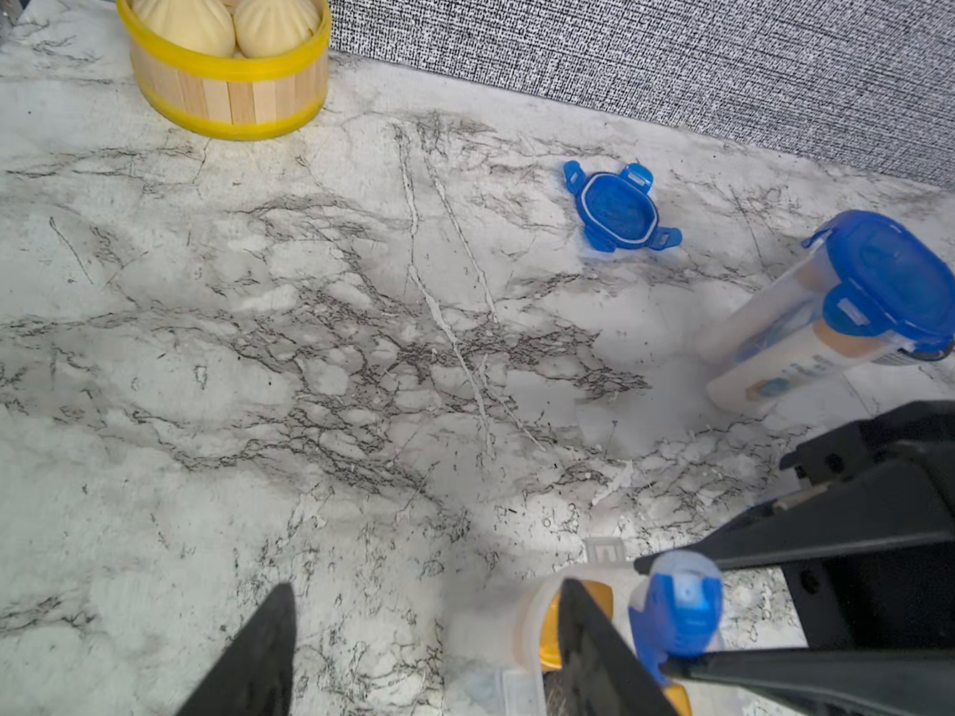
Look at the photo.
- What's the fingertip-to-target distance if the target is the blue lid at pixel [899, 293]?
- approx. 33.4 centimeters
